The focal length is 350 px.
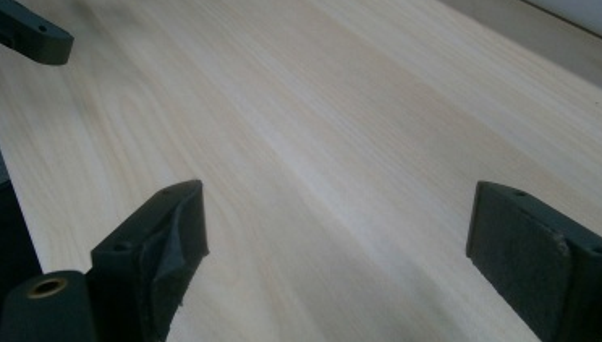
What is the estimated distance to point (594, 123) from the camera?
15.3 centimetres

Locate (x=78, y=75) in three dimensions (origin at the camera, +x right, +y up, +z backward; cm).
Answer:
(-13.4, 5.8, -21.2)

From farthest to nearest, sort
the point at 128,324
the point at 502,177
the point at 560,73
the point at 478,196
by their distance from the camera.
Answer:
the point at 560,73, the point at 502,177, the point at 478,196, the point at 128,324

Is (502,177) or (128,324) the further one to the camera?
(502,177)

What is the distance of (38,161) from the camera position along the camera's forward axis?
183 millimetres

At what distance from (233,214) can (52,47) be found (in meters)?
0.126

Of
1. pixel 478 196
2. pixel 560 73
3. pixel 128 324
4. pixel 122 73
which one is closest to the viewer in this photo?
pixel 128 324

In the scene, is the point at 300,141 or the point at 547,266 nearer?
the point at 547,266

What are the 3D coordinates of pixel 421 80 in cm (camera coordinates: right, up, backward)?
(6.1, 4.6, -17.7)

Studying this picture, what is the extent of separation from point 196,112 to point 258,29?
0.067m

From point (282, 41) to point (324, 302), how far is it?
0.146 meters

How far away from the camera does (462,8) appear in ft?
0.653

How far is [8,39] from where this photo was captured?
17.2 cm

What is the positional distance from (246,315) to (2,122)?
0.181 meters

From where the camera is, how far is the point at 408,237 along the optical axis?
5.51 inches

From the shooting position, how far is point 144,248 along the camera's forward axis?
2.59 inches

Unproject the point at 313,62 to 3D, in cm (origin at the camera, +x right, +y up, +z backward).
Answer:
(0.7, 6.0, -19.4)

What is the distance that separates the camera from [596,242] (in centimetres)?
6.5

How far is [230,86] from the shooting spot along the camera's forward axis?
0.193 metres

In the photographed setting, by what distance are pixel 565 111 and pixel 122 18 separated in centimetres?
26.2

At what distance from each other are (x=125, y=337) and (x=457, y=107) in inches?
6.29

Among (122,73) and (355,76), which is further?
(122,73)

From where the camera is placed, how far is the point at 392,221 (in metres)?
0.144
